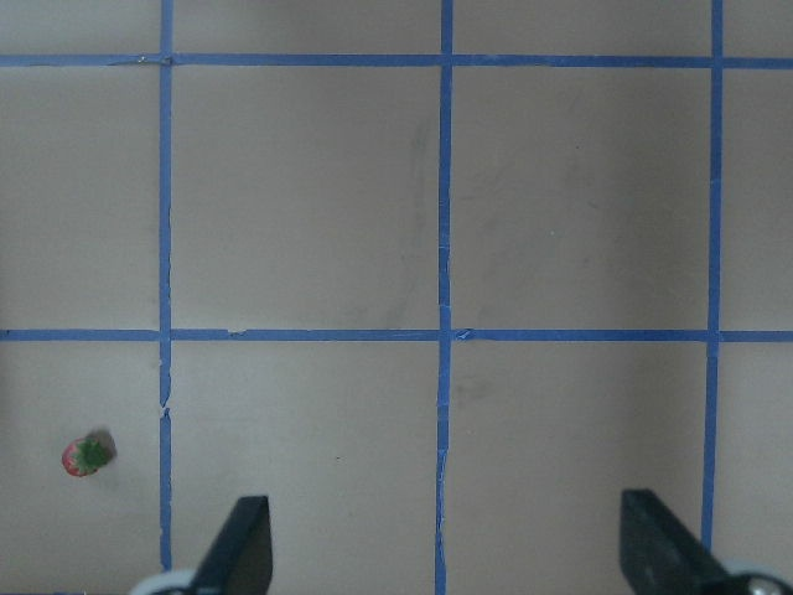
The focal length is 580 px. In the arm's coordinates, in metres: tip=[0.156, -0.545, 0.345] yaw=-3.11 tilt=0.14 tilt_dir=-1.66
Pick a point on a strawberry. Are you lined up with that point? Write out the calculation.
Strawberry: pixel (87, 453)
Spot straight below the gripper: (410, 377)
Error right in the picture: about -0.273 m
Error up in the picture: about -0.055 m
Picture right, in the arm's axes = (cos(yaw), sin(yaw)) = (cos(-3.11), sin(-3.11)) = (-1.000, -0.032)
Picture up, in the arm's axes = (-sin(yaw), cos(yaw)) = (0.032, -1.000)
Move = error right * picture right + error up * picture up = -0.273 * (-1.000, -0.032) + (-0.055) * (0.032, -1.000) = (0.271, 0.064) m
Target = tip + move = (0.156, -0.545) + (0.271, 0.064) = (0.427, -0.481) m
Distance to move = sqrt(0.271^2 + 0.064^2) = 0.278 m
Lined up (within 0.02 m)? 0.278 >= 0.02, so no
